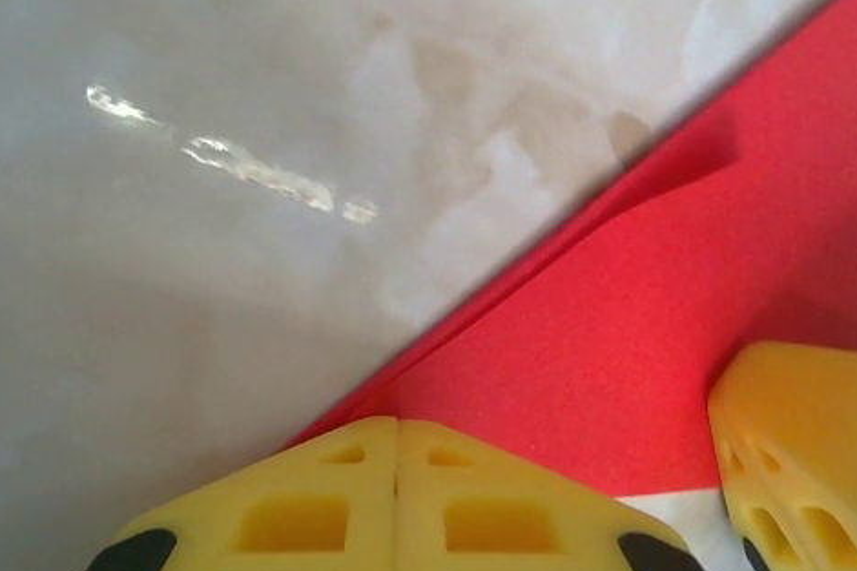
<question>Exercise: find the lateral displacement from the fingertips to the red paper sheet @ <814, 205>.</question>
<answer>3.2 inches right</answer>
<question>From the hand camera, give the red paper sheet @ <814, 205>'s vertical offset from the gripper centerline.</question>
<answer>0.4 inches up</answer>
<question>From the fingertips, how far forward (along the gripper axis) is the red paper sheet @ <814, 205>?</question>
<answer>2.2 inches</answer>
